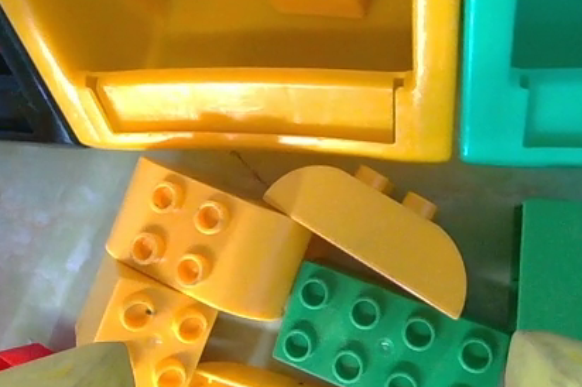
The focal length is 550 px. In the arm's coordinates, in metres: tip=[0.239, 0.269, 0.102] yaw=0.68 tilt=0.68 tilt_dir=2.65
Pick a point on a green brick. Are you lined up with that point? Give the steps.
Green brick: at (397, 346)
Spot straight below the gripper: (391, 317)
Offset right in the image: about 0.001 m
Offset up in the image: about -0.008 m
Image right, in the arm's axes = (cos(yaw), sin(yaw)) = (cos(0.68), sin(0.68)) = (0.778, 0.629)
Image up, in the arm's axes = (-sin(yaw), cos(yaw)) = (-0.629, 0.778)
Move = offset right * image right + offset up * image up = 0.001 * (0.778, 0.629) + (-0.008) * (-0.629, 0.778) = (0.006, -0.006) m
Goal = tip + move = (0.239, 0.269) + (0.006, -0.006) = (0.245, 0.263) m
Distance to move = sqrt(0.006^2 + (-0.006)^2) = 0.008 m
Lined up (within 0.02 m)? 0.008 < 0.02, so yes
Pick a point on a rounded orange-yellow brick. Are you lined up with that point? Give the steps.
Rounded orange-yellow brick: at (369, 233)
Spot straight below the gripper: (391, 317)
Offset right in the image: about -0.003 m
Offset up in the image: about 0.023 m
Image right, in the arm's axes = (cos(yaw), sin(yaw)) = (cos(0.68), sin(0.68)) = (0.778, 0.629)
Image up, in the arm's axes = (-sin(yaw), cos(yaw)) = (-0.629, 0.778)
Move = offset right * image right + offset up * image up = -0.003 * (0.778, 0.629) + 0.023 * (-0.629, 0.778) = (-0.017, 0.016) m
Goal = tip + move = (0.239, 0.269) + (-0.017, 0.016) = (0.222, 0.285) m
Distance to move = sqrt((-0.017)^2 + 0.016^2) = 0.023 m
Lined up (within 0.02 m)? 0.023 >= 0.02, so no
